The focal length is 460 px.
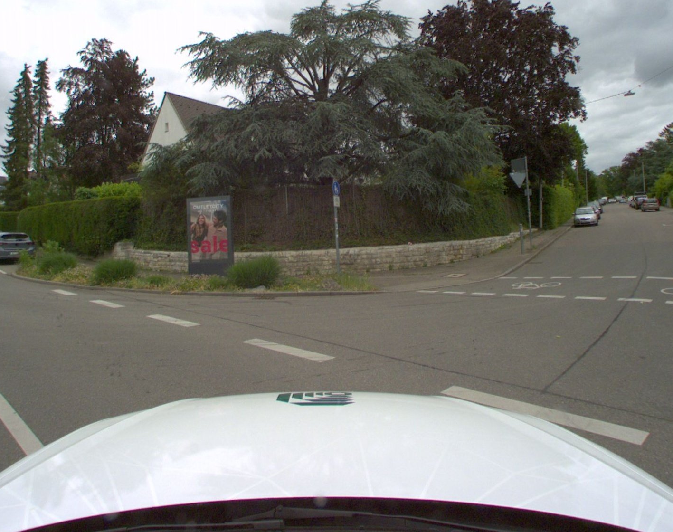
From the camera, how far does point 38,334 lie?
274 inches

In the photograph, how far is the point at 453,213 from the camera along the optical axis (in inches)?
681

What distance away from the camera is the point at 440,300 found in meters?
9.59

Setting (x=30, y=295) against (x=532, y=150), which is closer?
(x=30, y=295)

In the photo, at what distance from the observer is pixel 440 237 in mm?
18029

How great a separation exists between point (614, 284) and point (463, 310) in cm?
446

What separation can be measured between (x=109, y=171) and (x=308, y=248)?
3311cm

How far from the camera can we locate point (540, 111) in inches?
1248

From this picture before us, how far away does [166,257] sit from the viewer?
17.0 metres

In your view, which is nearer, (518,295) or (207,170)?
(518,295)

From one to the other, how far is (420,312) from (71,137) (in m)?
44.5

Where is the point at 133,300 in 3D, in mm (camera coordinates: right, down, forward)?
(-4610, 757, 10252)

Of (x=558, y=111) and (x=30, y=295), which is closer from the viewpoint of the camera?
(x=30, y=295)

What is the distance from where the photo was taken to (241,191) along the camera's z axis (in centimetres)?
1730

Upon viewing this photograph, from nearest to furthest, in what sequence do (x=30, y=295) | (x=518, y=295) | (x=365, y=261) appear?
(x=518, y=295), (x=30, y=295), (x=365, y=261)

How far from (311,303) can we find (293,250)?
265 inches

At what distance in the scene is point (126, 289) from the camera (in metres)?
12.2

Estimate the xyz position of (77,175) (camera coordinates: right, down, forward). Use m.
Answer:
(-23.60, -8.15, 39.74)

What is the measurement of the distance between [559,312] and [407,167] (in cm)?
996

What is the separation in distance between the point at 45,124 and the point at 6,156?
4889 mm

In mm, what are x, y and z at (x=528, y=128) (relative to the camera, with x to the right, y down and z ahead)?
(11575, -8311, 27996)

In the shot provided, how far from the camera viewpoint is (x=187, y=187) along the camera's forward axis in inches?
680

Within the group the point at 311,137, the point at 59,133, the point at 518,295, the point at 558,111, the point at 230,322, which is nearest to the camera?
the point at 230,322
